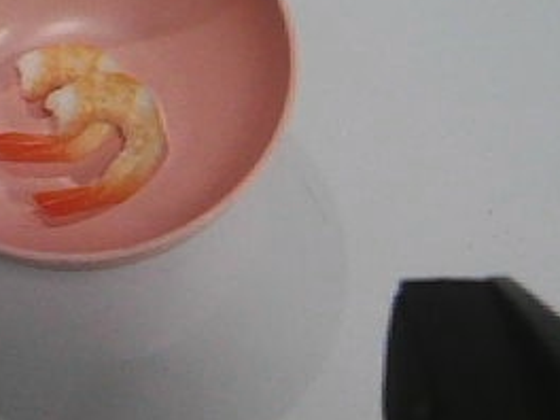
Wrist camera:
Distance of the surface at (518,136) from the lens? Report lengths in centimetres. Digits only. 38.8
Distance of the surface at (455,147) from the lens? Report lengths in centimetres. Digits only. 38.3
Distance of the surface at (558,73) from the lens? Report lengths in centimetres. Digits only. 40.0
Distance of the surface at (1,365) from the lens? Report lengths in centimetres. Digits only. 33.6
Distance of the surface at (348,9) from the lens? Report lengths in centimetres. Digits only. 39.9
